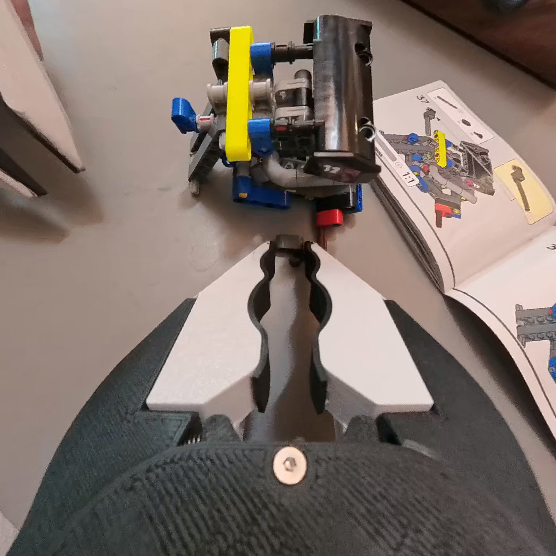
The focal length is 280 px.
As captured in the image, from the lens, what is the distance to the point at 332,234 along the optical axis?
163mm

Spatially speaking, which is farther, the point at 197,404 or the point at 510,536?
the point at 197,404

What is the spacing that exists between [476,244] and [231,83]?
6.22 inches

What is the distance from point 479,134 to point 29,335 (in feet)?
0.939

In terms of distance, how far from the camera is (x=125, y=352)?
0.134 m

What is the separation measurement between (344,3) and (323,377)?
28.4cm

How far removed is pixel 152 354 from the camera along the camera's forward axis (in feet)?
0.251

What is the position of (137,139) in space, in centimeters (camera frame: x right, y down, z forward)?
(-7.9, -7.9, 16.1)

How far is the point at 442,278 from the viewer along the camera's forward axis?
157 millimetres

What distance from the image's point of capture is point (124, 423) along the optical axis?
62 millimetres

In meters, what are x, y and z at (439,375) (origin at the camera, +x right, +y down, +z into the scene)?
(0.040, 0.024, 0.069)

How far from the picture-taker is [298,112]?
10.5cm

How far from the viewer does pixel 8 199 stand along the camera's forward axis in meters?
0.143

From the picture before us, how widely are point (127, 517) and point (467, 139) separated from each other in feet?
0.806

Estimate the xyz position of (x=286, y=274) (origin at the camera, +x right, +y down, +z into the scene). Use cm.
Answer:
(0.5, -0.2, 15.3)

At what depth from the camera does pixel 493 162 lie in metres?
0.178

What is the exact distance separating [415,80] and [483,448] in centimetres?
24.4

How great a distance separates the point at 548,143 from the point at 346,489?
290 millimetres

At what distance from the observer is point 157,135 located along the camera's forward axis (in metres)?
0.163
